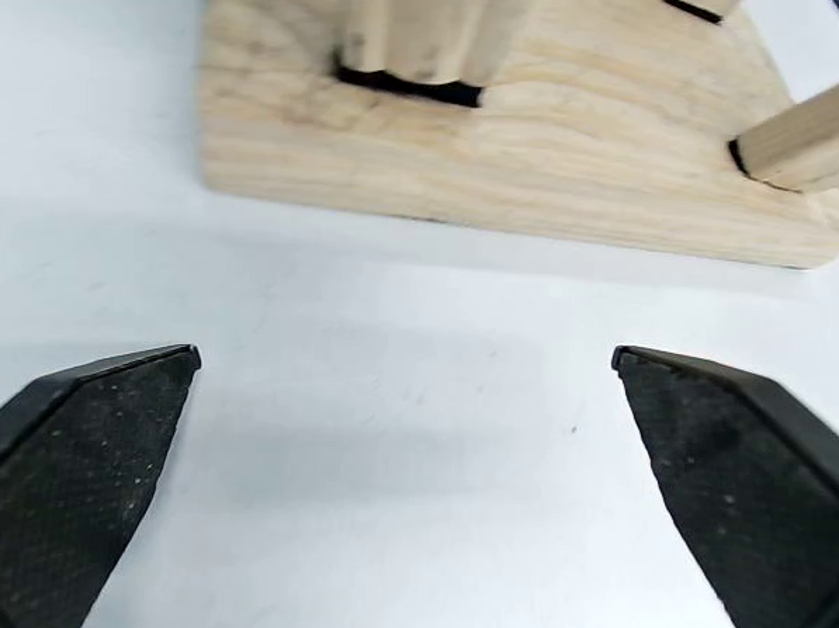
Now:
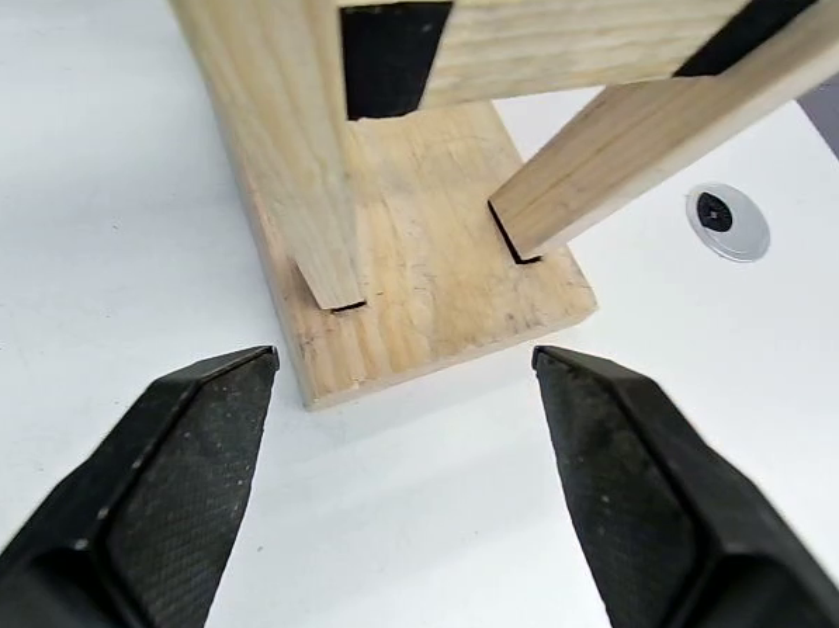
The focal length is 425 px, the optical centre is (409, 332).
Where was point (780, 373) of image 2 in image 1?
out of view
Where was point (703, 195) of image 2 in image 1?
out of view
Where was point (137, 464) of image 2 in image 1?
on the gripper
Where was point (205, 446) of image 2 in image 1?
on the gripper
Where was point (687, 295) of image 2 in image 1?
out of view
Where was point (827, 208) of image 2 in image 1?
out of view
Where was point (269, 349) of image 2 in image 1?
on the gripper
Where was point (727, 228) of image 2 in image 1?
out of view
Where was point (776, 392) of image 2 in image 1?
out of view
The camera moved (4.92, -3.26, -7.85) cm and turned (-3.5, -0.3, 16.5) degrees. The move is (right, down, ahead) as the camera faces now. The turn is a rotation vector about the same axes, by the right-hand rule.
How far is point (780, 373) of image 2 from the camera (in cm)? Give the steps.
Match in image 1: out of view, so can't triangulate
Depth ≈ 24.0 cm
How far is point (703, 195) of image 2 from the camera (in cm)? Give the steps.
Match in image 1: out of view, so can't triangulate
Depth ≈ 28.0 cm
